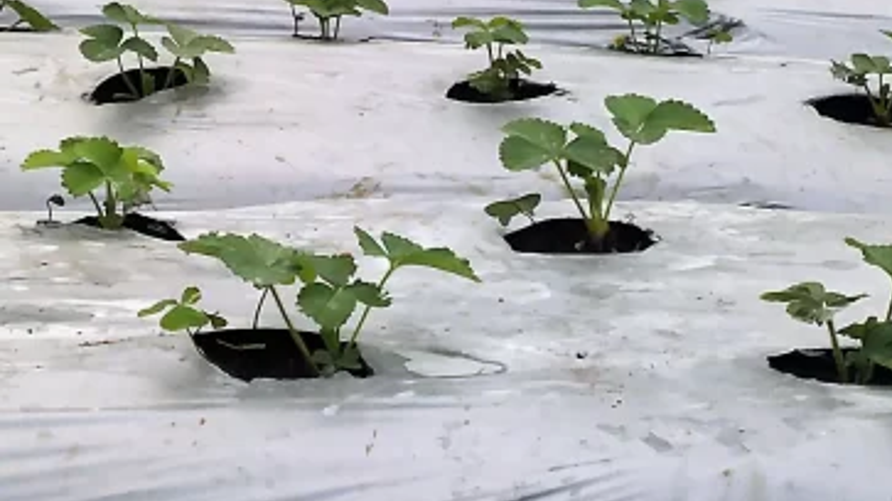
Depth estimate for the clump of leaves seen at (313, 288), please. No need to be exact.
Approximately 0.95 m

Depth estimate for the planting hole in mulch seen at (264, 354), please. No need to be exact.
Approximately 1.02 m

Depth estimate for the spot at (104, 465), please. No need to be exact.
Approximately 0.89 m

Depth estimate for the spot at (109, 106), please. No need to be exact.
Approximately 1.39 m

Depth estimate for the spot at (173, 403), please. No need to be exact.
Approximately 0.93 m

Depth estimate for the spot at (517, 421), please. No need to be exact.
Approximately 0.93 m

